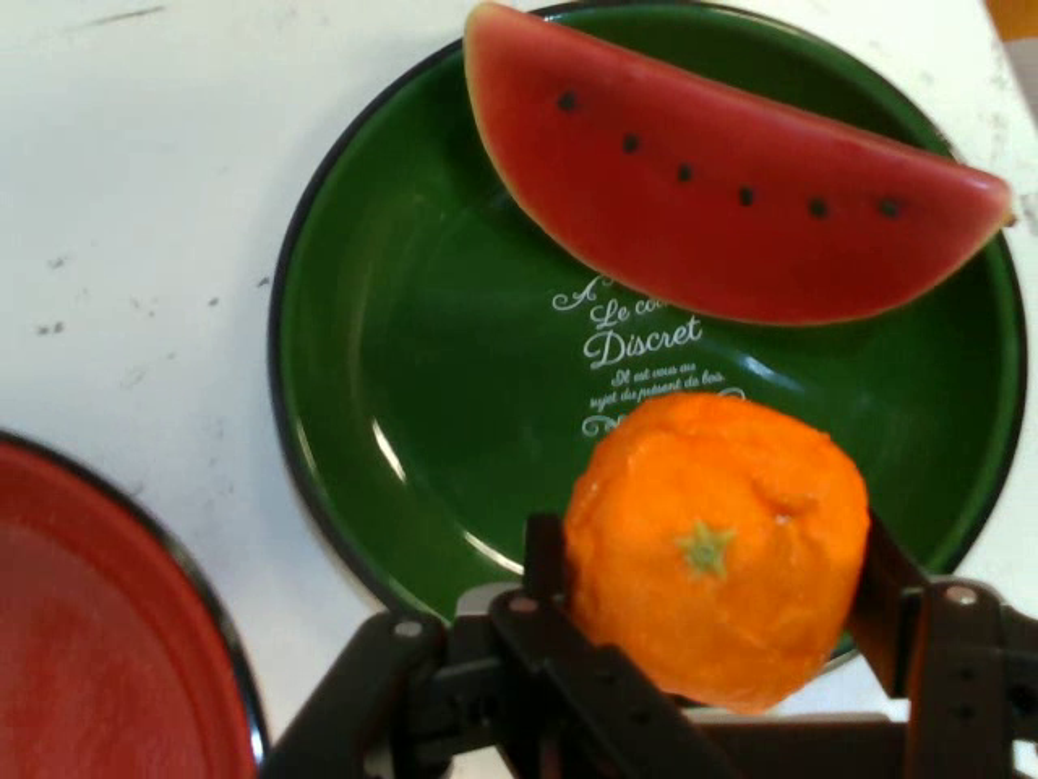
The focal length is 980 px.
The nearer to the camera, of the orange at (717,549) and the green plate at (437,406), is the orange.
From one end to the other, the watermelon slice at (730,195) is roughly 13.7 cm.
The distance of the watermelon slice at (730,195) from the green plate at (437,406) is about 11.2 cm.
